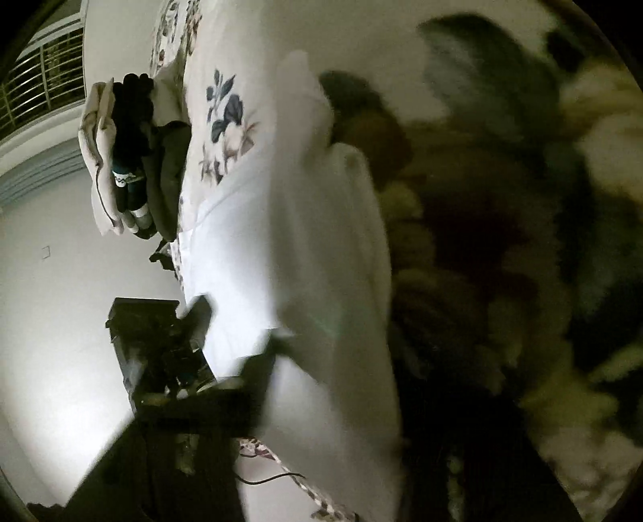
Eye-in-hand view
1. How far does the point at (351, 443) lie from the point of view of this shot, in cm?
About 8 cm.
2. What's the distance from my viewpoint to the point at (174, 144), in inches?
It's 10 in away.
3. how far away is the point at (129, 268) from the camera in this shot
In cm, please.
I'd estimate 148 cm.
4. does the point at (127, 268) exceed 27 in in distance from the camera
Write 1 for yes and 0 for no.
1
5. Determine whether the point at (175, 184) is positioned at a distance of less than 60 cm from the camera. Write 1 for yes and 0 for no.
1
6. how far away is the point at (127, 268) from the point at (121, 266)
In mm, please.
roughly 48 mm
